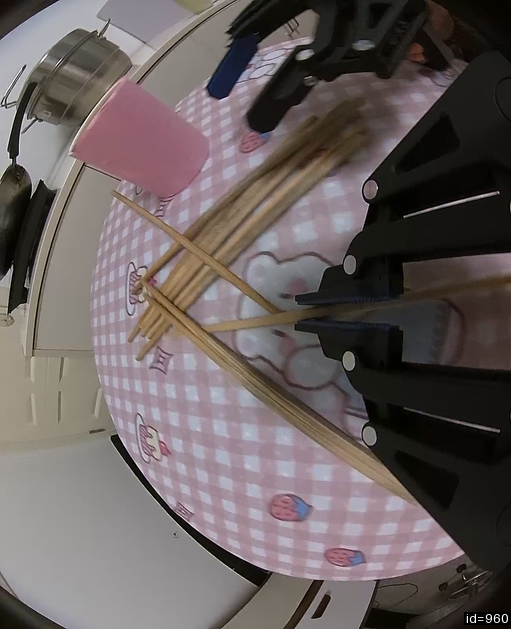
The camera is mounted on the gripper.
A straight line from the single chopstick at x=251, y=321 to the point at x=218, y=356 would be 1.3 inches long.
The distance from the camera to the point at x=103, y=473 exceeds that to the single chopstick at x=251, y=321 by 35.3 inches.
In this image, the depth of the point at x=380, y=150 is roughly 4.3 inches.
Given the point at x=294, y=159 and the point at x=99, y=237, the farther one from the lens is the point at x=99, y=237.
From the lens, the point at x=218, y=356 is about 6.2 inches away.
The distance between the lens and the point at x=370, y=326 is 2.9 inches.
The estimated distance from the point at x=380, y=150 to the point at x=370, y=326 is 4.8 inches.
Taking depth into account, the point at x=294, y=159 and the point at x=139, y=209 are 7.1 inches apart.
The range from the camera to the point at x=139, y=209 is 9.4 inches.
